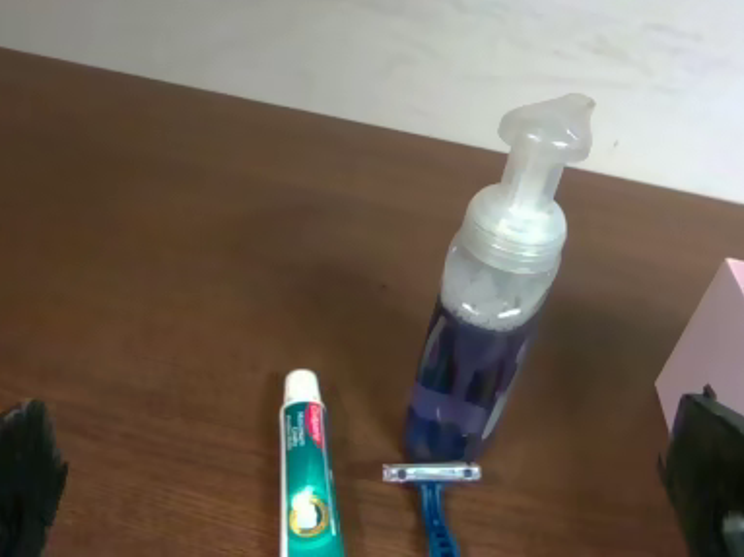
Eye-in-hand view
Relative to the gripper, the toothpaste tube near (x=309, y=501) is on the left.
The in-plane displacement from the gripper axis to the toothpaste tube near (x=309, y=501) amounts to 2.3 cm to the left and 14.6 cm down.
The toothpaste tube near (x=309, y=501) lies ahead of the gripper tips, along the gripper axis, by 10.5 cm.
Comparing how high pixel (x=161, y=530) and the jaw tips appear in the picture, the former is lower.
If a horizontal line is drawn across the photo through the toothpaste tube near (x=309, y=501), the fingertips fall above it.
